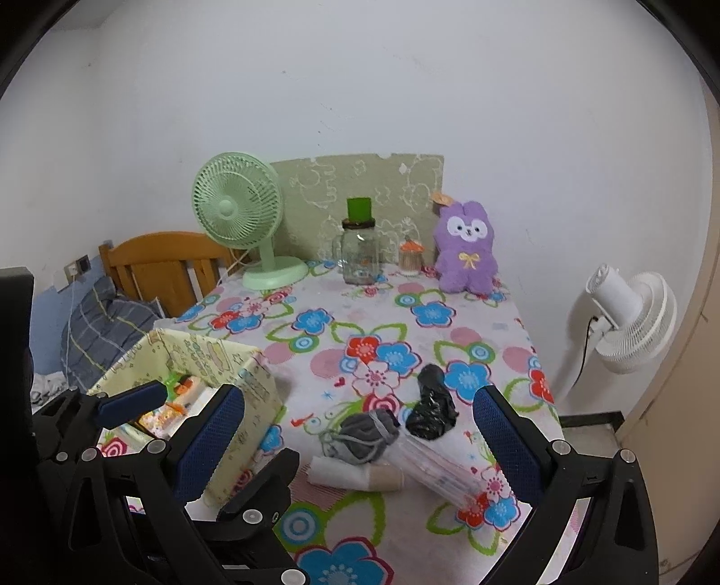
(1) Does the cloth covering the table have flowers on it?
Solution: Yes, the cloth has a colourful flower pattern.
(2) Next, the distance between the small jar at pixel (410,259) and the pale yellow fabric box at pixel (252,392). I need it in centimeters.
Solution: 47.2 centimeters.
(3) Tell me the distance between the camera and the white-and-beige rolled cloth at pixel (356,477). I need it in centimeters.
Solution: 23.2 centimeters.
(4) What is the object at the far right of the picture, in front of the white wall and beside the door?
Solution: It is a white fan.
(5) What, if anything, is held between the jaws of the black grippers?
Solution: The grippers don't appear to be holding anything.
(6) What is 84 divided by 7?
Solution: 12
